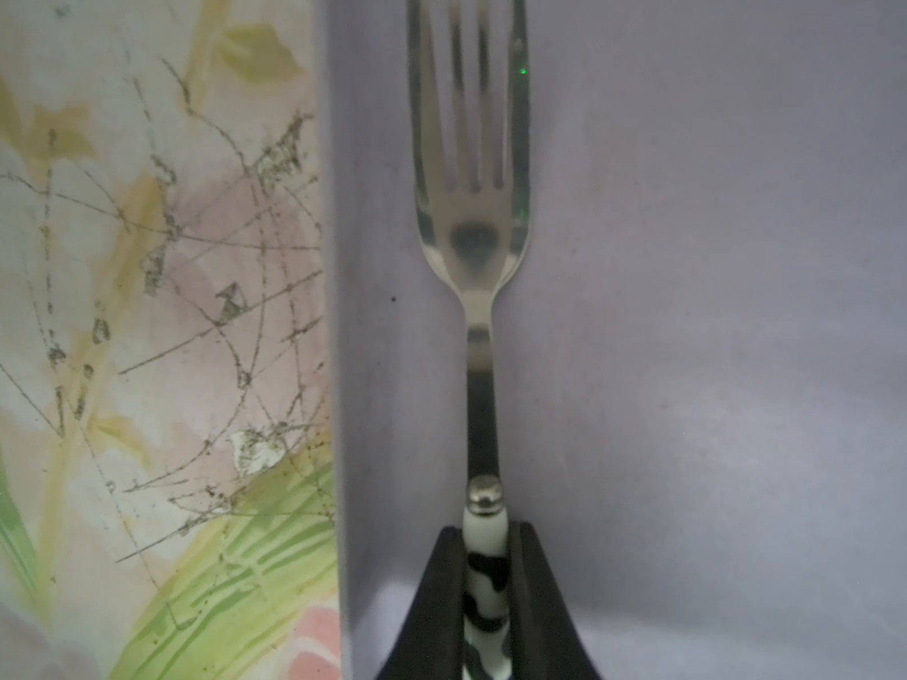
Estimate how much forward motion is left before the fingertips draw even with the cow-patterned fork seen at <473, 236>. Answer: 0.7 in
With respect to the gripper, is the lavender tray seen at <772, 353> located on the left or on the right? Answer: right
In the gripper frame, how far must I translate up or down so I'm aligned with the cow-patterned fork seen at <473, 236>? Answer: 2.7 in up
